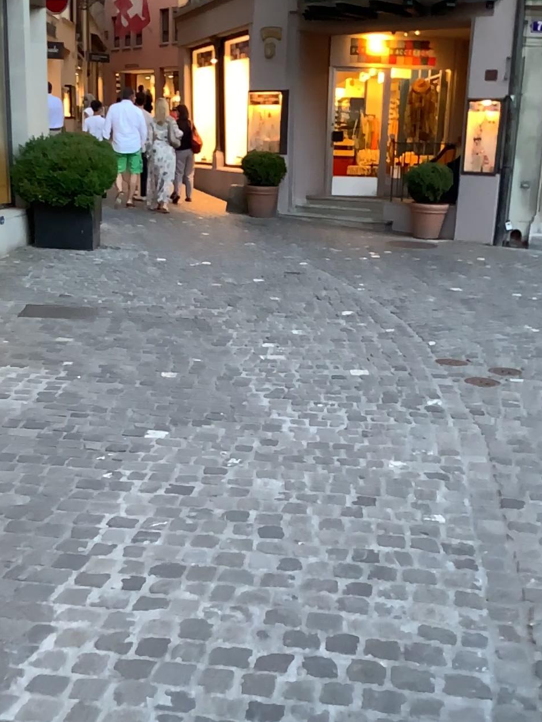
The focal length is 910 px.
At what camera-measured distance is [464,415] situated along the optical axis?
4473 mm

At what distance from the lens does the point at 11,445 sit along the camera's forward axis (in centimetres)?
372

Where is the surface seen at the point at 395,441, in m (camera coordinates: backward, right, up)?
(-4.03, 0.55, -0.36)

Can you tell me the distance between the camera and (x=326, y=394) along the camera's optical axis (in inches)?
186

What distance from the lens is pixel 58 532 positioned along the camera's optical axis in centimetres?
295

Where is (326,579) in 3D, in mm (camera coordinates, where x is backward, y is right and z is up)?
(-2717, 166, -654)

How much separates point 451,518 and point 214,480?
90 cm

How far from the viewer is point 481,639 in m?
2.42

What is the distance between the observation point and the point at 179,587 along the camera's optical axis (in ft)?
8.63

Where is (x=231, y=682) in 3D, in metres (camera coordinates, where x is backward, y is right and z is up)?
(-2.18, -0.09, -0.77)

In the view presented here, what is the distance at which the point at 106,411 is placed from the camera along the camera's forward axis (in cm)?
425

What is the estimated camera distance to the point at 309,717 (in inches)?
81.2

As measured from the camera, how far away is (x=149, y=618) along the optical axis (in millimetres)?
2460
